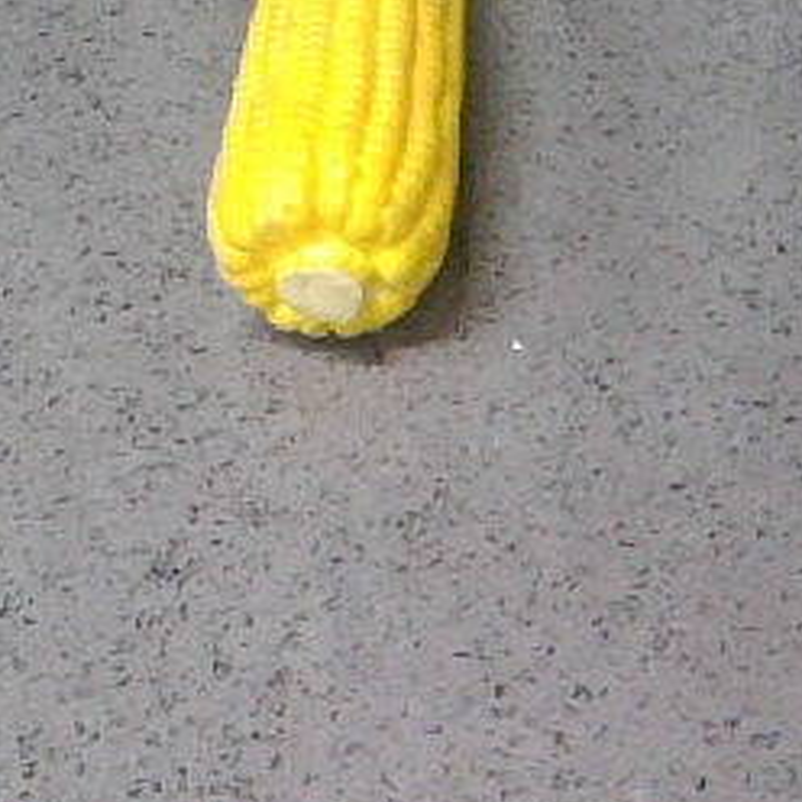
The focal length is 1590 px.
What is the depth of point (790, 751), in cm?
29.0
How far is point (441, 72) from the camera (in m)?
0.353
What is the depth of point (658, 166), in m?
0.387
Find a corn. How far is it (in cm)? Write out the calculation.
Location: (337, 85)
Edges: (242, 63), (464, 107)
Apparent size = sqrt((464 - 242)^2 + (107 - 63)^2) = 226 px
Real size ≈ 4.9 cm
Distance from the camera = focal length * real size / apparent size = 1590 * 4.9 / 226 = 34.5 cm
